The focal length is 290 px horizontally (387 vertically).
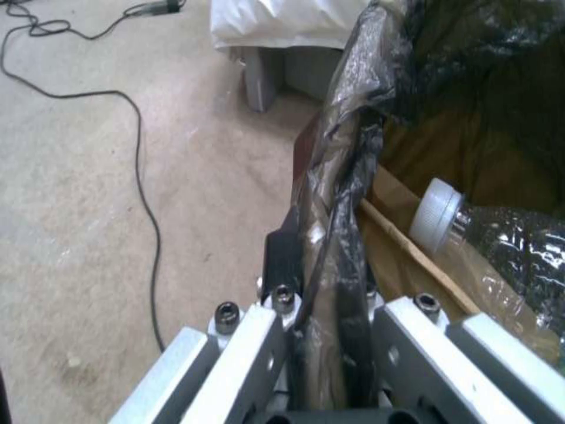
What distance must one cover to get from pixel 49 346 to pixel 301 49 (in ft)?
2.569

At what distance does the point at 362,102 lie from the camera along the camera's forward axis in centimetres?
13.8

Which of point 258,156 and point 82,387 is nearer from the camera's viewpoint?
point 82,387

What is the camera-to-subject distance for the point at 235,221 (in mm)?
662

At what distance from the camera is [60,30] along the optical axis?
113.5cm

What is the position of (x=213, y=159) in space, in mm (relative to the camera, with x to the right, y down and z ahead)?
(-180, -104, 763)

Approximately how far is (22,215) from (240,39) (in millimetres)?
593

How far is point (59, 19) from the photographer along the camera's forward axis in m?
1.189

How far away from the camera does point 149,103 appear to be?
0.892 meters

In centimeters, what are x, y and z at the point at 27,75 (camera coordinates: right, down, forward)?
(-85.7, -34.6, 95.6)

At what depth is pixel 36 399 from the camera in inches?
18.16

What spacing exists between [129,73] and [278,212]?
0.698 m

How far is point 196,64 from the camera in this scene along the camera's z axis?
101.8cm

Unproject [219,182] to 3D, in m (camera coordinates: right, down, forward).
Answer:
(-0.156, -0.055, 0.720)

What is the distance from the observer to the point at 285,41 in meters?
0.674

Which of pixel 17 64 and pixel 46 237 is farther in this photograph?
pixel 17 64

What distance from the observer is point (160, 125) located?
0.833 meters

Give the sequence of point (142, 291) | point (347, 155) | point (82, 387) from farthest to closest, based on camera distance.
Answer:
1. point (142, 291)
2. point (82, 387)
3. point (347, 155)

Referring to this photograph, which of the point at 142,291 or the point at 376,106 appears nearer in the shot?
the point at 376,106

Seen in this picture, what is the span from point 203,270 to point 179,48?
2.527ft

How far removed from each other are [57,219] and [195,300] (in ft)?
1.217

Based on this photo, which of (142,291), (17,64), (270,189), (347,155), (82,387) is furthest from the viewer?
(17,64)

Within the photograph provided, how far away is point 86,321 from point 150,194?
25.0 centimetres
